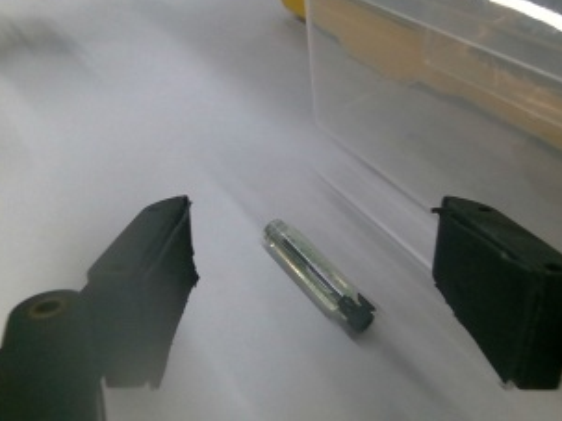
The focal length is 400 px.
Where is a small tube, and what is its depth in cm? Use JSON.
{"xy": [306, 266], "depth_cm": 14.7}
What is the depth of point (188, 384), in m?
0.128
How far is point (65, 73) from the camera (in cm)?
26.8
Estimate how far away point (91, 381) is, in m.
0.052
